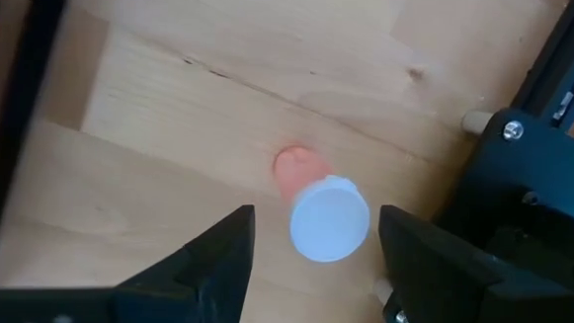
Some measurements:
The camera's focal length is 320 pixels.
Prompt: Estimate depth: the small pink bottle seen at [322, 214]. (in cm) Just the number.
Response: 10.2

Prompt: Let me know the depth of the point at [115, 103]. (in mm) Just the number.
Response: 139

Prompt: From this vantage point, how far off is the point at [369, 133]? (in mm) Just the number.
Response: 161

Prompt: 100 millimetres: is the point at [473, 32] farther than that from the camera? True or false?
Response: true

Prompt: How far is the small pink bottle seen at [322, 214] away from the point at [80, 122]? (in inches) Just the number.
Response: 4.4

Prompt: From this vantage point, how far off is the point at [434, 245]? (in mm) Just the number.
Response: 77

